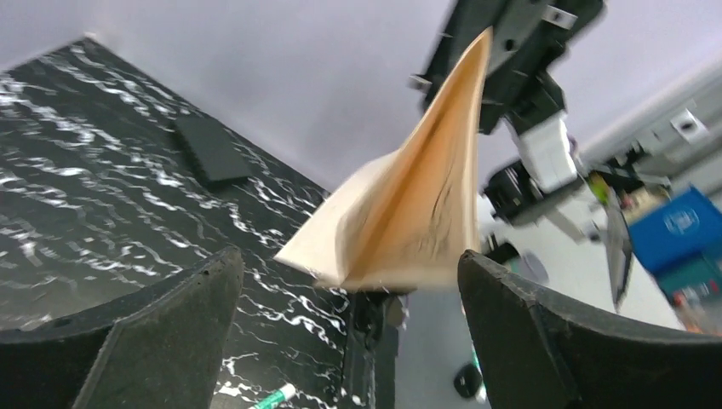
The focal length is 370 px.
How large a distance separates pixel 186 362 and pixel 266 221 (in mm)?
663

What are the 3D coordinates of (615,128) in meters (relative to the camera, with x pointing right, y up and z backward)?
(0.577, 0.176, -0.802)

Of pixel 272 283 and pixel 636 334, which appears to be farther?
pixel 272 283

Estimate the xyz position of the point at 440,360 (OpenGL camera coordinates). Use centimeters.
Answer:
(19.5, -34.3, -82.9)

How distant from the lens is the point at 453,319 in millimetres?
950

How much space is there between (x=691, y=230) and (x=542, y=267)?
85.9cm

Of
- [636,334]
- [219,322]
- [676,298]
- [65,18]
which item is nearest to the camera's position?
[636,334]

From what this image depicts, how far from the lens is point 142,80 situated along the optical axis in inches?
30.05

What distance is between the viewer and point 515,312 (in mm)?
96

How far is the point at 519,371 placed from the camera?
0.094 metres

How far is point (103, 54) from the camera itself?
735 millimetres

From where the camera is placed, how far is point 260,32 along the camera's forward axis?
74.3cm

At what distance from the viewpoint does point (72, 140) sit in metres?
0.586

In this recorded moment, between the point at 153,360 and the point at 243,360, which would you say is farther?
the point at 243,360

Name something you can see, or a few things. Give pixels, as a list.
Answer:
- letter [409,213]

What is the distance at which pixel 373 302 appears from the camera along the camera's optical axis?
776mm

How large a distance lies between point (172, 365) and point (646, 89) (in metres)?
0.962

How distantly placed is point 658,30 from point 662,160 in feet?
0.854
